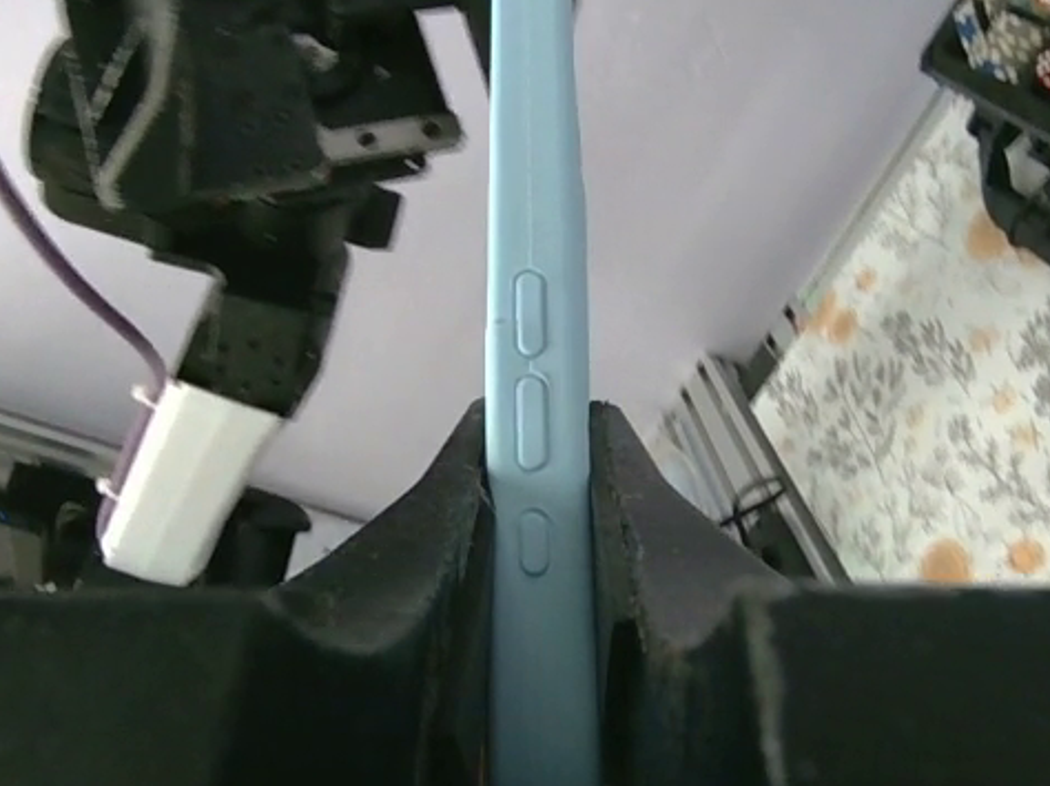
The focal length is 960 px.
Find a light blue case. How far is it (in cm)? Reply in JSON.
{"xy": [546, 667], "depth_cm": 9.7}
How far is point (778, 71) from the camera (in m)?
0.774
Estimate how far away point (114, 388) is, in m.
0.833
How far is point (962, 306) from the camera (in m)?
0.605
